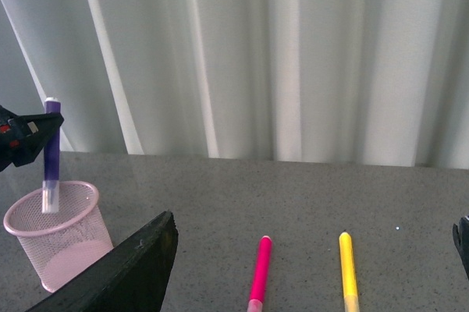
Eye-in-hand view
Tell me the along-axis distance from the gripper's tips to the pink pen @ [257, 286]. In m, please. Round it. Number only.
0.16
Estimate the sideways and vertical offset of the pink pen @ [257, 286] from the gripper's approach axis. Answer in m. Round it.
0.04 left / 0.27 down
